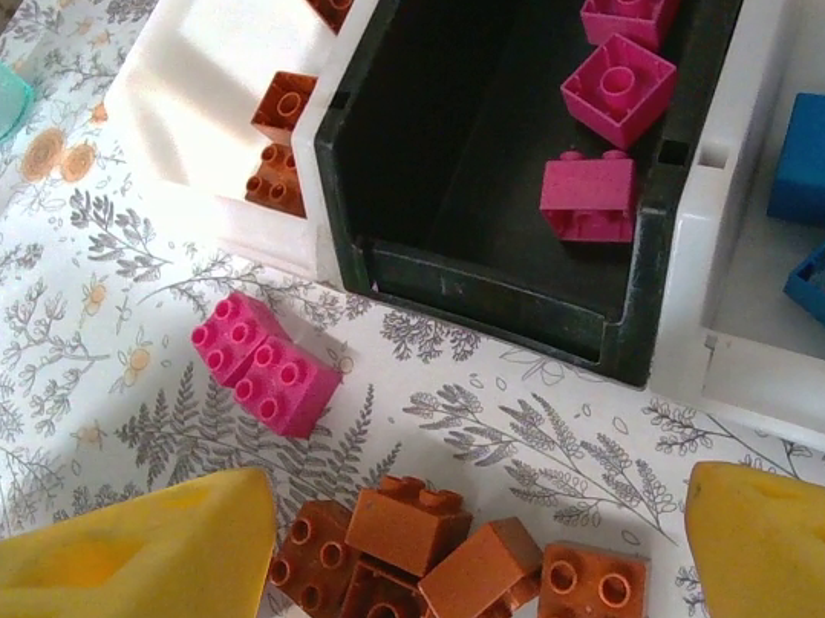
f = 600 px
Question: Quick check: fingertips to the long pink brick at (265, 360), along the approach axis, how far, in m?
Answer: 0.145

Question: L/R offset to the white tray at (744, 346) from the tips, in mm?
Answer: 74 to the right

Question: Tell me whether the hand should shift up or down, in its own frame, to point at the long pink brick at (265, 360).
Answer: down

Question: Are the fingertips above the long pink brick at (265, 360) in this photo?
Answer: no

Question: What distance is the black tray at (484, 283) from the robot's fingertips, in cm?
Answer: 11.2

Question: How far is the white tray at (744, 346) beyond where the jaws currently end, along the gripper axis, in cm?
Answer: 6.9

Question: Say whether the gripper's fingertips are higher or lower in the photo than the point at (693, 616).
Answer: higher

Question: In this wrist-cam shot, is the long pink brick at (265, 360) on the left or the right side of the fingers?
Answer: left

